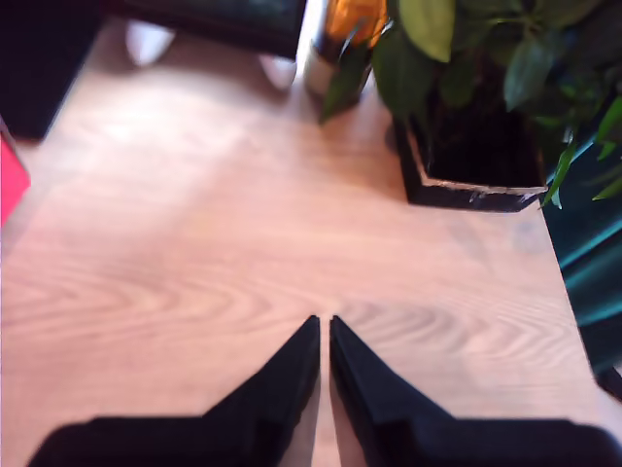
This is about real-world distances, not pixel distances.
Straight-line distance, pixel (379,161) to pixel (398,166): 0.8 in.
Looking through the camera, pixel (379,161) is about 16.4 in away.
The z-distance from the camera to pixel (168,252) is 13.2 in.
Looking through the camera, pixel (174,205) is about 13.9 in away.
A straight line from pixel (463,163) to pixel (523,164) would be 2.1 in long.
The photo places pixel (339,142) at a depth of 16.5 in.
